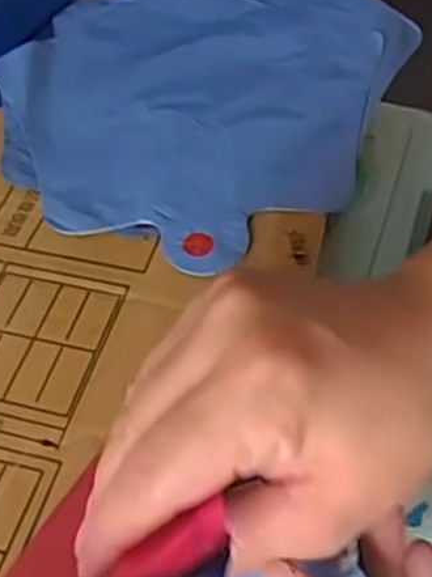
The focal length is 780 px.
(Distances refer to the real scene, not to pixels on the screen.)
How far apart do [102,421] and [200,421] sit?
14.6cm

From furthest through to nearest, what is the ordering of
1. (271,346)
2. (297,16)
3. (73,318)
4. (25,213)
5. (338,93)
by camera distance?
1. (297,16)
2. (338,93)
3. (25,213)
4. (73,318)
5. (271,346)

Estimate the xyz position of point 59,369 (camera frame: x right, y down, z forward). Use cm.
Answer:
(-6.9, 3.5, 35.1)

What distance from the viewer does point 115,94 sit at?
0.468 m

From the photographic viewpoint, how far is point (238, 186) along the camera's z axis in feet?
1.333

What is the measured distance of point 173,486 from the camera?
0.662 ft

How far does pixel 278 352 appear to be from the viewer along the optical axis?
196 mm

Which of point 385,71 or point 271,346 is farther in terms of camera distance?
point 385,71

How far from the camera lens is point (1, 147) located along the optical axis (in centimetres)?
43.8

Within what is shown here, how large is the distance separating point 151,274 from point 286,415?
0.194 meters

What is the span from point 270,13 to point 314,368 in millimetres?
380

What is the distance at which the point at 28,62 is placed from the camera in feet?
1.598

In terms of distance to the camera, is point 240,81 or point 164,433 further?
point 240,81

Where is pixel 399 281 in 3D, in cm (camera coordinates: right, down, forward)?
(5.8, -0.2, 24.4)

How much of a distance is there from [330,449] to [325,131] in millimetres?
266

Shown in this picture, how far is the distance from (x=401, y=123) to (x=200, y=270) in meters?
0.671

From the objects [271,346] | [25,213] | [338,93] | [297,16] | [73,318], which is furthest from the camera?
[297,16]

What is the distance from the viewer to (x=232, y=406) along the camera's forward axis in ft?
0.634

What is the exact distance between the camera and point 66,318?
0.367m

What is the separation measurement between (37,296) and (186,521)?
0.195 meters

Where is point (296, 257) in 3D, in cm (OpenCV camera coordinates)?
(4.0, -1.6, 38.3)

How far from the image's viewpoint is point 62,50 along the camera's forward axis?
497 mm
